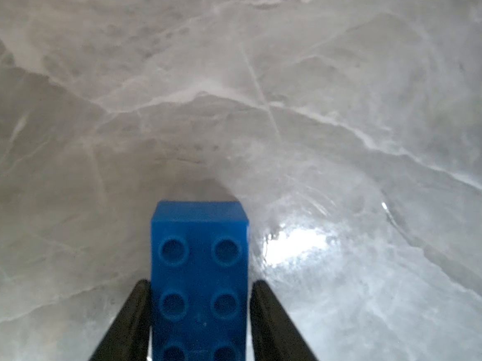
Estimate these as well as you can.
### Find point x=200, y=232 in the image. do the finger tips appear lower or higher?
lower

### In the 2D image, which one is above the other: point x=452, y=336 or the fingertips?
the fingertips

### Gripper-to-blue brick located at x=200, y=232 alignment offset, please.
0.000 m left / 0.027 m up

